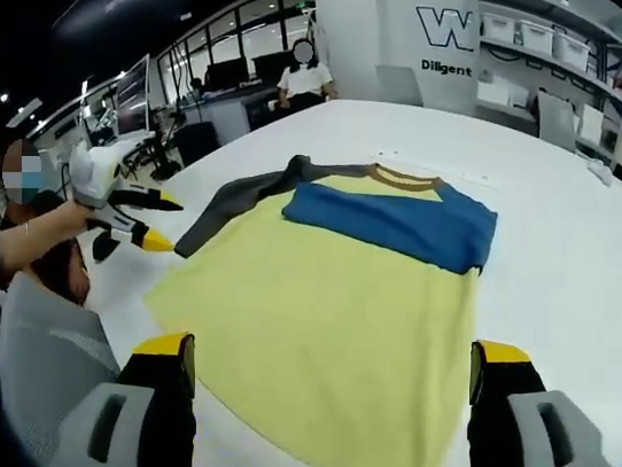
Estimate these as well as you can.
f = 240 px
depth margin the blue sleeve seen at column 405, row 219 over the yellow hem seen at column 325, row 311 - 7.7 centimetres
distant one of the spot at column 476, row 255, the spot at column 234, row 224 - The spot at column 234, row 224
further back: the spot at column 378, row 169 or the spot at column 373, row 228 - The spot at column 378, row 169
range to the spot at column 357, row 363 - 18.5 centimetres
range to the spot at column 203, row 127 - 221.3 centimetres
the spot at column 241, row 59 range from camera - 232.8 centimetres
distance from the blue sleeve seen at column 405, row 219 to the yellow hem seen at column 325, row 311 - 16.8 centimetres
